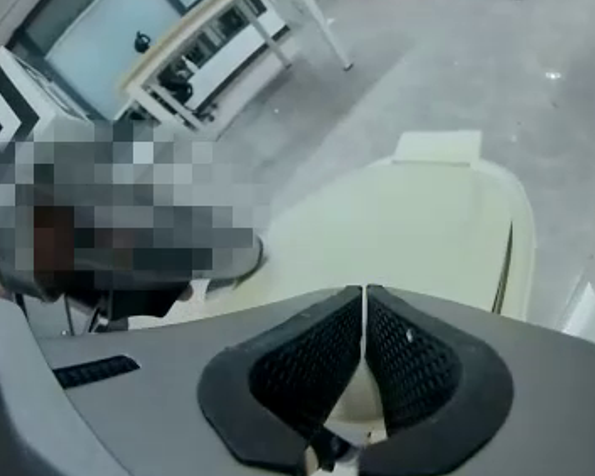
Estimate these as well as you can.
pixel (257, 39) distance from lens ... 273.6 centimetres
lens-to-pixel (258, 196) distance ... 121.9 centimetres
estimated depth of pixel (420, 127) ... 74.4 centimetres
depth difference (pixel (361, 105) farther than pixel (531, 120)) ... 53.6 centimetres
straight-line distance pixel (334, 120) to pixel (531, 120) ... 83.5 centimetres
camera range to pixel (334, 120) ... 109.0 centimetres
